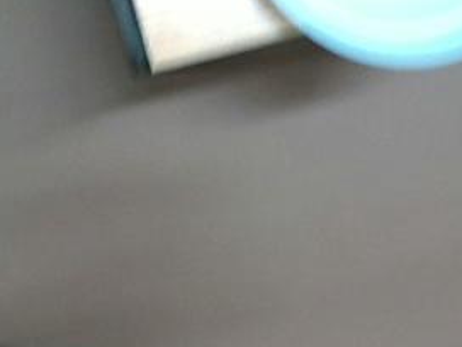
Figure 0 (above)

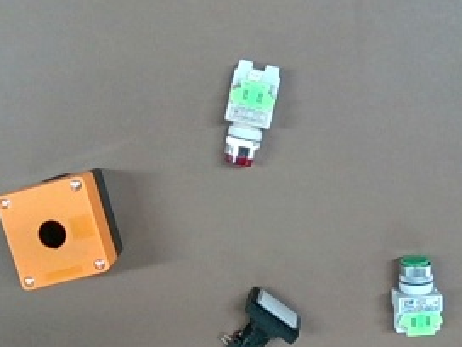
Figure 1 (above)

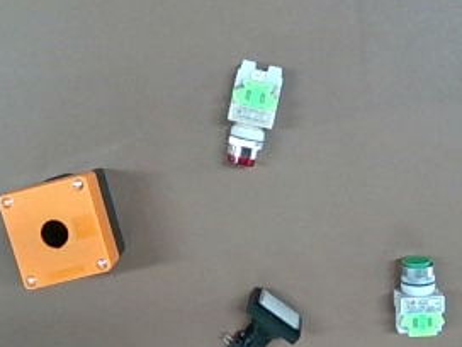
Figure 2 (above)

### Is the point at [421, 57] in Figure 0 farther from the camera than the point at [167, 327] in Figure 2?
no

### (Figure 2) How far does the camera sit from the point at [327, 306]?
approx. 22.5 inches

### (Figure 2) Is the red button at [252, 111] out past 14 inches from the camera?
yes

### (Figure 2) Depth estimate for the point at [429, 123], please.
approx. 21.7 inches

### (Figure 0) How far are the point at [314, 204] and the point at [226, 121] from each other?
approx. 3.9 inches

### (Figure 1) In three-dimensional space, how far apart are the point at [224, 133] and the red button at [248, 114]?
approx. 1.5 inches

